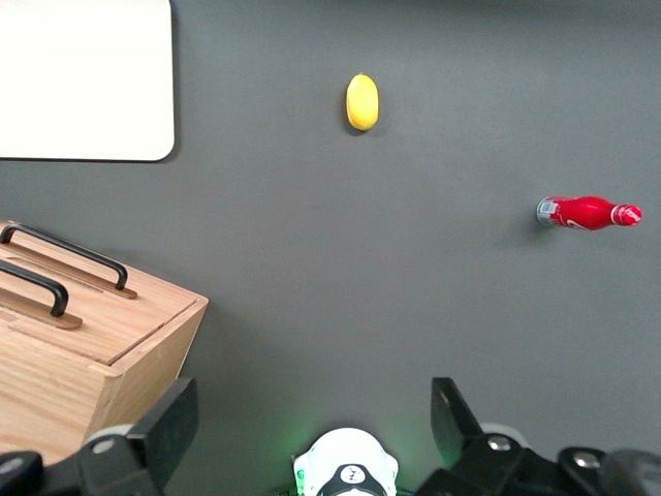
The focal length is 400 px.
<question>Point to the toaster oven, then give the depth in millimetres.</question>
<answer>no toaster oven in this image</answer>
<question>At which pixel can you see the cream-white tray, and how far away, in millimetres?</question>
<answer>column 84, row 79, 607 mm</answer>
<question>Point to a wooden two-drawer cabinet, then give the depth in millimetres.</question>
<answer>column 84, row 341, 374 mm</answer>
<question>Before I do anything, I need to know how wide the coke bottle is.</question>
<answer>about 48 mm</answer>
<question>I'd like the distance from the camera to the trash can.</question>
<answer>not in frame</answer>
